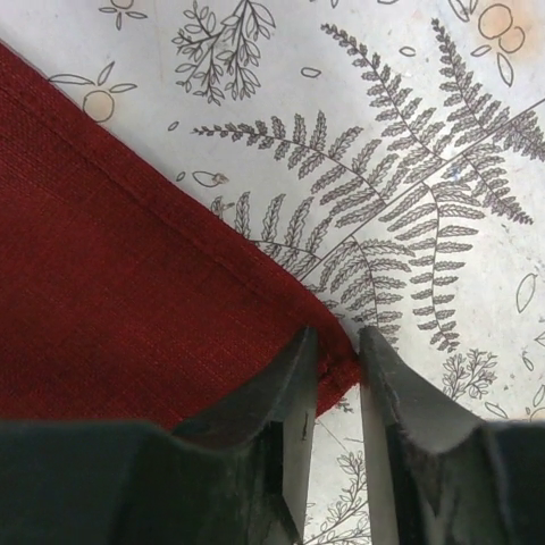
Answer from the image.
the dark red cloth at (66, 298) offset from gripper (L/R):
0.078 m to the left
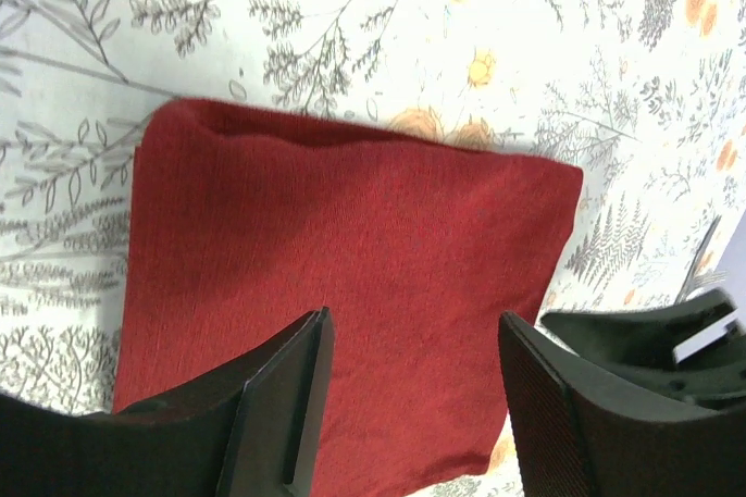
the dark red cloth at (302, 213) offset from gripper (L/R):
0.041 m to the left
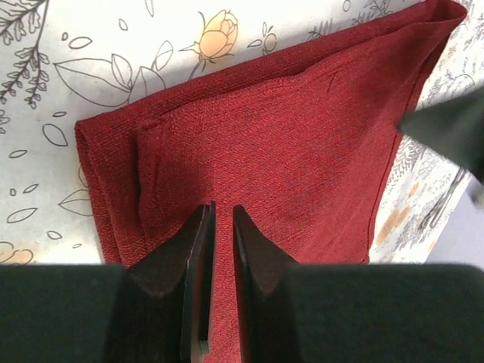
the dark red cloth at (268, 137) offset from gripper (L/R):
0.022 m to the right
